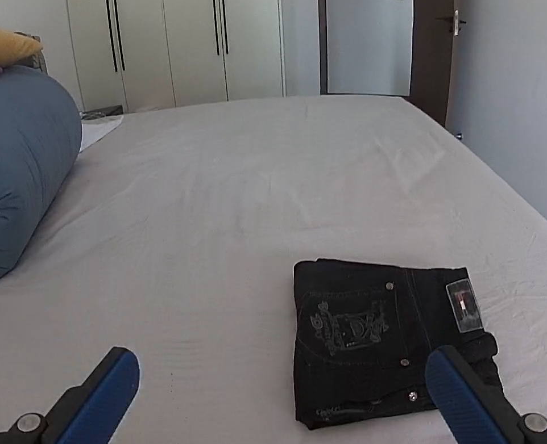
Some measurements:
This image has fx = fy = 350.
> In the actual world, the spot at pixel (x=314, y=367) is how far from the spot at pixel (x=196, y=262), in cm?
About 29cm apart.
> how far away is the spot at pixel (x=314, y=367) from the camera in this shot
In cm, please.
Somewhere near 37cm.
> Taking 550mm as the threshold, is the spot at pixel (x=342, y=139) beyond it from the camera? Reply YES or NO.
YES.
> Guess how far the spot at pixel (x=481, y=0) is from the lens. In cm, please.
Roughly 161cm from the viewpoint.
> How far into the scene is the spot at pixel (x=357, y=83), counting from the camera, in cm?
Looks like 320cm.
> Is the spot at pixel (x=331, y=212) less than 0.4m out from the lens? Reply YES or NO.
NO.
